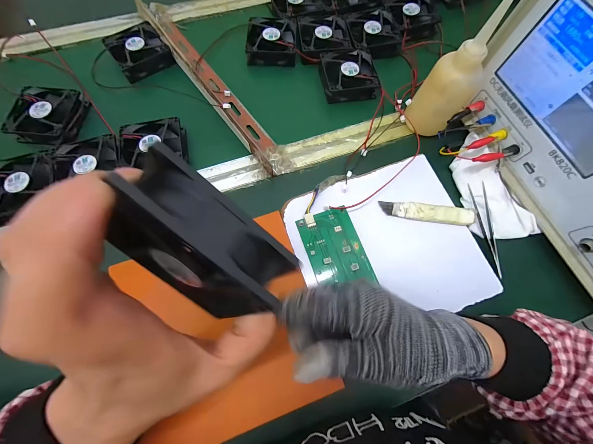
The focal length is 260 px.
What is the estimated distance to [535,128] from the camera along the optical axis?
29.8 centimetres

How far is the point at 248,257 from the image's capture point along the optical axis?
0.107 meters

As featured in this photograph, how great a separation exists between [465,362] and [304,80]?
0.445 meters

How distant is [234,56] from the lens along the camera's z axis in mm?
432

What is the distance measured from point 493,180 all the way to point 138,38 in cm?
55.8

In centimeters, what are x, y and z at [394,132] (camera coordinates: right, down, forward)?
(14.7, -13.4, 38.7)

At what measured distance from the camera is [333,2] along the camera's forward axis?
449 mm

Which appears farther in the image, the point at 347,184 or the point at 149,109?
the point at 149,109

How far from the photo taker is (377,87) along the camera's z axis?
0.399m

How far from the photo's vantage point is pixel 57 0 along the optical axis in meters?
0.592

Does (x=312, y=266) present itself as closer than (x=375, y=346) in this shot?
No

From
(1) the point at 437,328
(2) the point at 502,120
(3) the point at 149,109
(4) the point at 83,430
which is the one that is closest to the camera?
(4) the point at 83,430

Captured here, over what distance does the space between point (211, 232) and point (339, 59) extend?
1.355ft

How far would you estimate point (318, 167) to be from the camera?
363 mm

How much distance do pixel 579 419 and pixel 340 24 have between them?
0.560 meters

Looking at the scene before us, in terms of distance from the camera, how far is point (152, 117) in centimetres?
40.6

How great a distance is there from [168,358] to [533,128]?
416 millimetres

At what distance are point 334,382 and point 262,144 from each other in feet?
1.007

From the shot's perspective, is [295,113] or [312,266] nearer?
[312,266]

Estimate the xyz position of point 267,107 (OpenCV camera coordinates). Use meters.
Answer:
(-0.049, -0.197, 0.445)

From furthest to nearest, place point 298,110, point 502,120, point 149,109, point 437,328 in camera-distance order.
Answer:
point 298,110 → point 149,109 → point 502,120 → point 437,328

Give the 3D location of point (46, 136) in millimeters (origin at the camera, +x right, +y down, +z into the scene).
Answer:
(-337, -115, 348)

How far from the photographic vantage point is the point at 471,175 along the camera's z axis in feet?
1.137
